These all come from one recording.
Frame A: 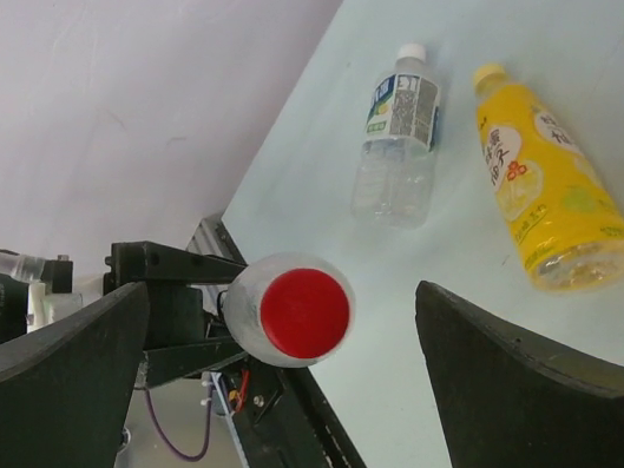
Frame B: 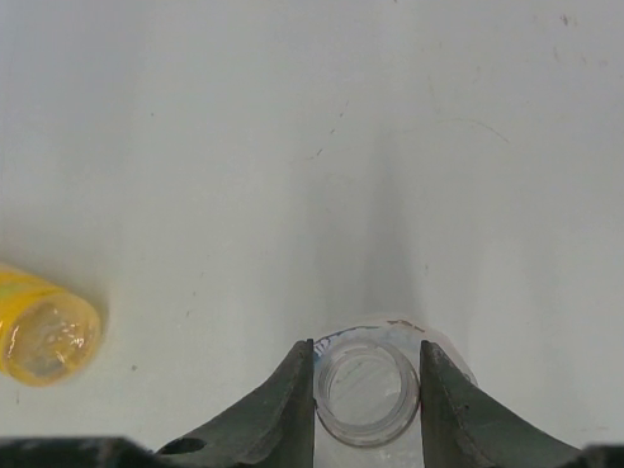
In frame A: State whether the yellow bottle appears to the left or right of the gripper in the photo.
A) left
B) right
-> B
